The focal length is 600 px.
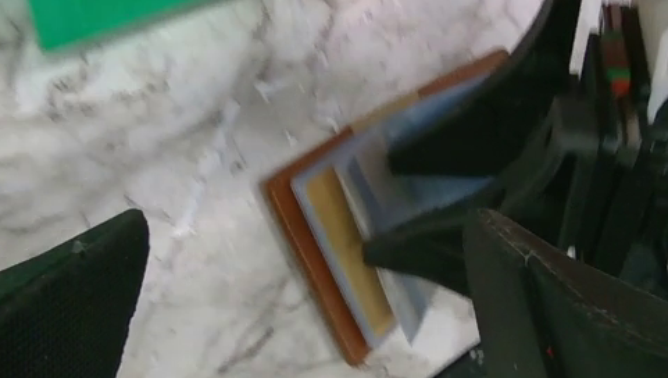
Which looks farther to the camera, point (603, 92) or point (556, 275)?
point (603, 92)

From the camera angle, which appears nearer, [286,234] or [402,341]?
[286,234]

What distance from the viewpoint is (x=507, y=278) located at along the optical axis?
115 mm

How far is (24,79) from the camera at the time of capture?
21.9 centimetres

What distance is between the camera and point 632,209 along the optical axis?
0.648 ft

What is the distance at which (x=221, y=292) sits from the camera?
10.49 inches

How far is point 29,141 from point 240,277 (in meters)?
0.104

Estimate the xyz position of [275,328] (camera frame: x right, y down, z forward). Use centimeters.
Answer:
(-2.7, 6.4, 28.2)

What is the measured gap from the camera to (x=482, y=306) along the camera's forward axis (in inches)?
5.31

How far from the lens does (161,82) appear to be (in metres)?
0.246

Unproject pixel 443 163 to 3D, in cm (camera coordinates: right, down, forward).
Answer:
(5.3, -1.3, 29.3)

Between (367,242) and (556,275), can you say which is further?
(367,242)

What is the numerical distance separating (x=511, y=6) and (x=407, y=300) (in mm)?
188

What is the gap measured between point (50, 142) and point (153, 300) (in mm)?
75

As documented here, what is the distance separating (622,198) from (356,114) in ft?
0.459

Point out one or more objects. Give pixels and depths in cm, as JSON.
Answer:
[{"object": "card holder", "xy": [303, 238], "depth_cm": 27.9}]

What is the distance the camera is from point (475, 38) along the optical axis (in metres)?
0.341

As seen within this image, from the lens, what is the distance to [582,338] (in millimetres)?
83
